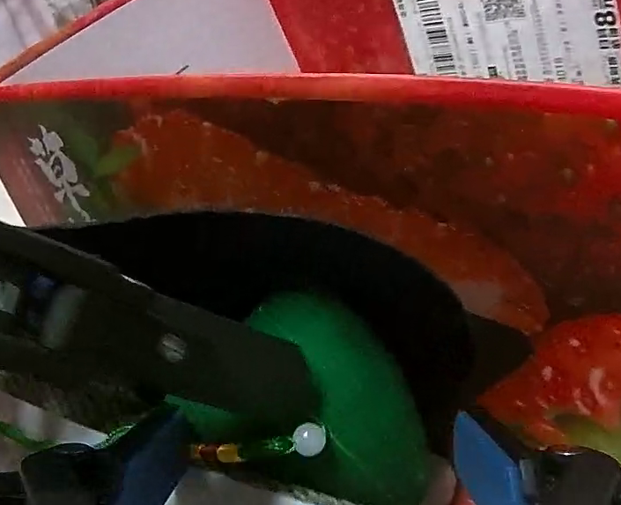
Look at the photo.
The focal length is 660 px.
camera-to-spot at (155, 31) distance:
34.0cm
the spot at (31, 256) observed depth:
8.5cm
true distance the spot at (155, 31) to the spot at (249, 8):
8.0cm
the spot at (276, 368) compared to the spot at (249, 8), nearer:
the spot at (276, 368)
